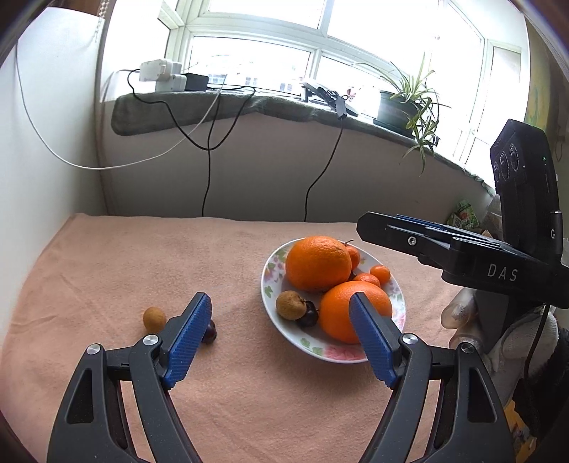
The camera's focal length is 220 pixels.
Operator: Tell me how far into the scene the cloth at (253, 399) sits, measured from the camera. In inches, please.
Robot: 5.9in
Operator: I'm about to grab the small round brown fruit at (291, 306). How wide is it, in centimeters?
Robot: 2.9cm
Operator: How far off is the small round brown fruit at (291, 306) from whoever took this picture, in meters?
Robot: 0.191m
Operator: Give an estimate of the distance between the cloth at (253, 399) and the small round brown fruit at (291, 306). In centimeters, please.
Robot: 9.4cm
